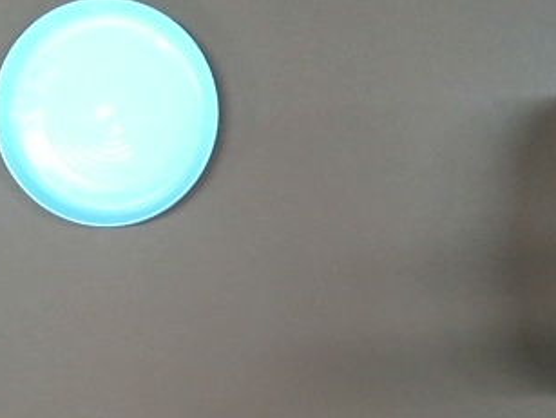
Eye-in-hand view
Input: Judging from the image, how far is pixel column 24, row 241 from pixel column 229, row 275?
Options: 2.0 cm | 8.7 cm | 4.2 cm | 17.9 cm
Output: 17.9 cm
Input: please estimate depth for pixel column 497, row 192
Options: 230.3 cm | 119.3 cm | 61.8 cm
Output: 61.8 cm
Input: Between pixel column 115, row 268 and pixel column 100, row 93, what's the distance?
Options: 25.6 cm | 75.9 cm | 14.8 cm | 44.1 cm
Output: 14.8 cm
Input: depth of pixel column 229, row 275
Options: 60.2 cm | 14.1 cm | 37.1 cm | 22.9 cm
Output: 60.2 cm
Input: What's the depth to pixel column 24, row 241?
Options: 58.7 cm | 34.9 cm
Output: 58.7 cm
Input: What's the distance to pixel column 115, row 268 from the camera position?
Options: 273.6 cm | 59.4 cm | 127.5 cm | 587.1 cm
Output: 59.4 cm
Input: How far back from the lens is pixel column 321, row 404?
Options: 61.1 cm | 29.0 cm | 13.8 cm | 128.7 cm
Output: 61.1 cm
